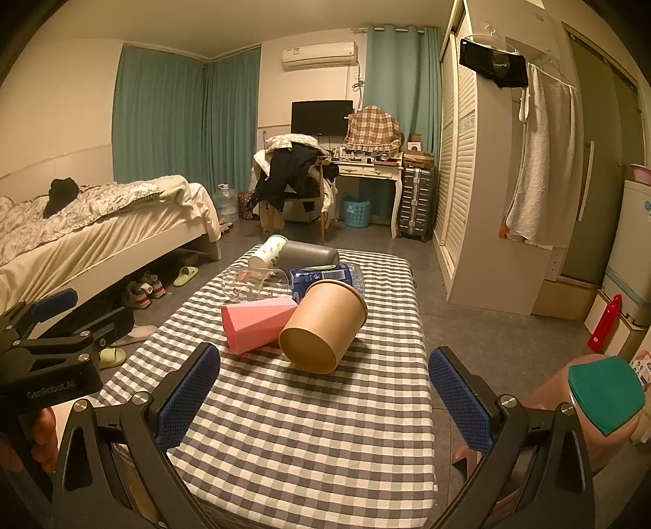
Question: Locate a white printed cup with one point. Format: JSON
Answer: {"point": [267, 251]}

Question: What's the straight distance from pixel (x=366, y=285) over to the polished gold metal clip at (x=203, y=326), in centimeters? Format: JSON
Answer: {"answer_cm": null}

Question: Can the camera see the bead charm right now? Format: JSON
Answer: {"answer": false}

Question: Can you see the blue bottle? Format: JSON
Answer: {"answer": true}

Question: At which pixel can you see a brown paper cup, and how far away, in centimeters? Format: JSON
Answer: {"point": [323, 325], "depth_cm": 26.1}

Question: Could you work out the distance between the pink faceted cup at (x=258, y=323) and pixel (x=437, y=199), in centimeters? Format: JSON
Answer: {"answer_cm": 254.4}

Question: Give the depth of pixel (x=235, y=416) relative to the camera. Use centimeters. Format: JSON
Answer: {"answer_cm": 22.0}

